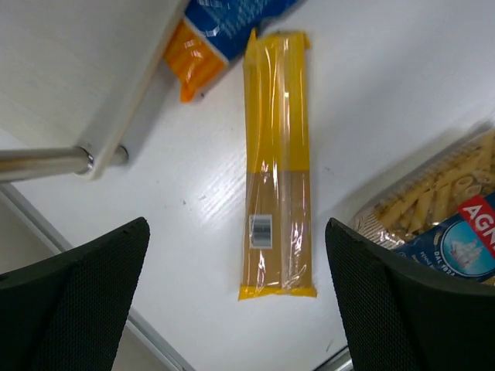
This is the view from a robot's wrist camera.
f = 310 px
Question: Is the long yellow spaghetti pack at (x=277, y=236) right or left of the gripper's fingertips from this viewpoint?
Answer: right

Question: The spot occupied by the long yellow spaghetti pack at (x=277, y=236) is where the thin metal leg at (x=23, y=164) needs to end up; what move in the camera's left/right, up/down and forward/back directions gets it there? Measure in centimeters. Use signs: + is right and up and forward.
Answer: 20.2, -6.9, 9.3

